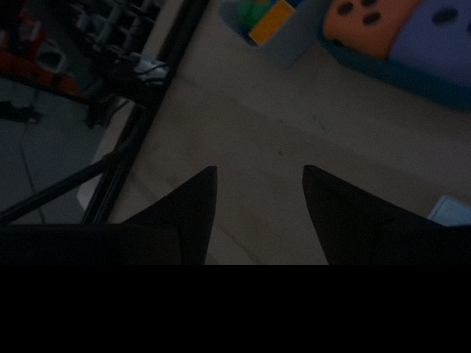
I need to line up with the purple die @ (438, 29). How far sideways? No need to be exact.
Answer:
Right by 16 centimetres.
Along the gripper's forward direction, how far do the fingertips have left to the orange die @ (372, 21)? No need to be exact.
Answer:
About 16 centimetres.
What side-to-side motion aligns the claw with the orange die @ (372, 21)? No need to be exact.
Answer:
Right by 13 centimetres.
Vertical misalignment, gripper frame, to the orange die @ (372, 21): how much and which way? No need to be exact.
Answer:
Up by 8 centimetres.
